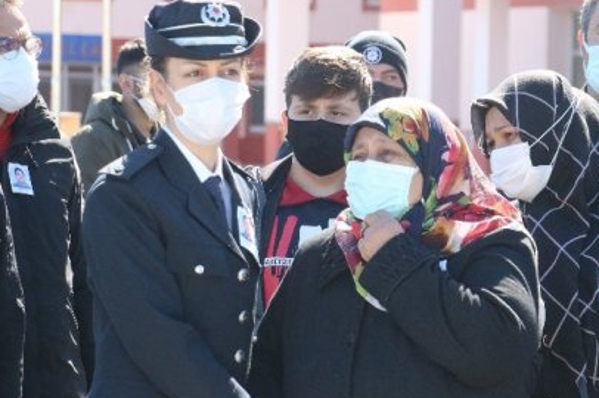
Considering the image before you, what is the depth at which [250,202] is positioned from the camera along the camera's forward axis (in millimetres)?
4615

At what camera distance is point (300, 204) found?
5.28 meters

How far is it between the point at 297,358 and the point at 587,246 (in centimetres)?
80

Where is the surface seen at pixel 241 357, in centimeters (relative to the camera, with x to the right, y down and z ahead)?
(-15, 40, 429)

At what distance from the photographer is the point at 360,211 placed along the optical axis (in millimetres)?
4030

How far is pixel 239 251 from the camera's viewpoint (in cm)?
435

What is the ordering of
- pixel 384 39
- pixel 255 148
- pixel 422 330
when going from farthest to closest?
pixel 255 148 → pixel 384 39 → pixel 422 330

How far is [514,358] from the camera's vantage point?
379 cm

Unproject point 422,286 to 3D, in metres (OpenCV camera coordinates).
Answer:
(0.27, 0.20, 3.80)

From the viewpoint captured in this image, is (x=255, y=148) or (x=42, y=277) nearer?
(x=42, y=277)

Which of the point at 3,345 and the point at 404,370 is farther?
the point at 3,345

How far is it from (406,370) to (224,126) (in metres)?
0.88

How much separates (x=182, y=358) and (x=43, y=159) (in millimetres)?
1524

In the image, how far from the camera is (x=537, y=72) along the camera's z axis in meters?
4.37

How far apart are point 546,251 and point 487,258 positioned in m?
0.47

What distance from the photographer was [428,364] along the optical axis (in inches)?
153

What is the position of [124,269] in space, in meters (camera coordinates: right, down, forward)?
(-0.42, 0.17, 4.15)

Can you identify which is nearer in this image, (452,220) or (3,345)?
(452,220)

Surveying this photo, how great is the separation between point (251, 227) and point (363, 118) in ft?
1.97

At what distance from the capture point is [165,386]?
13.4ft

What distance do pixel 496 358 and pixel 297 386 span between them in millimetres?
546

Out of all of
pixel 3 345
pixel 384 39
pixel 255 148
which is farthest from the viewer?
pixel 255 148

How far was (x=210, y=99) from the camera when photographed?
439 centimetres
